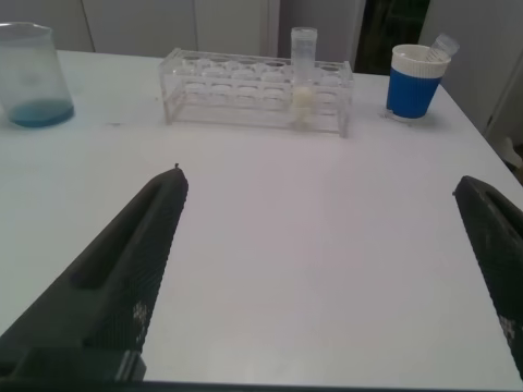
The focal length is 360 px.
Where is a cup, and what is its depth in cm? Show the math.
Pixel: (416, 72)
Opposite edges: (393, 115), (425, 46)
Size in the image = sqrt((425 - 393)^2 + (115 - 46)^2) = 76 px
True size ≈ 10.4 cm
Depth = focal length * true size / size in the image = 360 * 10.4 / 76 = 49.3 cm
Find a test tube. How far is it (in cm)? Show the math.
Pixel: (442, 49)
Opposite edges: (435, 61), (450, 38)
Size in the image = sqrt((450 - 435)^2 + (61 - 38)^2) = 27 px
True size ≈ 3.5 cm
Depth = focal length * true size / size in the image = 360 * 3.5 / 27 = 46.7 cm
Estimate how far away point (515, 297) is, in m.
0.08
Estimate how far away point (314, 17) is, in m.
1.19
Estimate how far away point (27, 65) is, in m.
0.39
